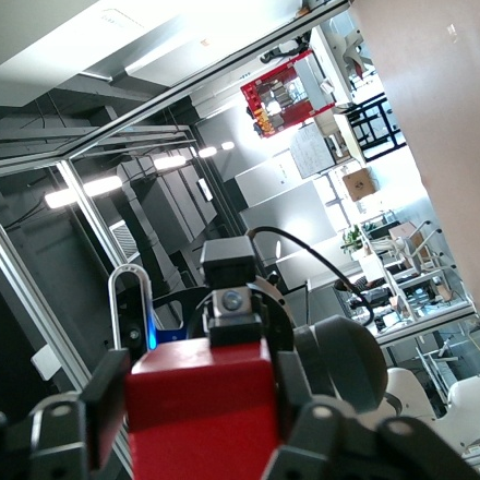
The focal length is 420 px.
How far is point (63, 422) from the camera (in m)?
0.109
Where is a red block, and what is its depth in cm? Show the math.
Pixel: (200, 400)
Opposite edges: (128, 414), (275, 405)
Span in pixels = sqrt((275 - 128)^2 + (414 - 405)^2) = 147 px
Actual span: about 4.8 cm
Distance = focal length * actual span / span in pixels = 420 * 4.8 / 147 = 13.7 cm
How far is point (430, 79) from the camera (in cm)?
96.8
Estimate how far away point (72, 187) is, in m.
1.648
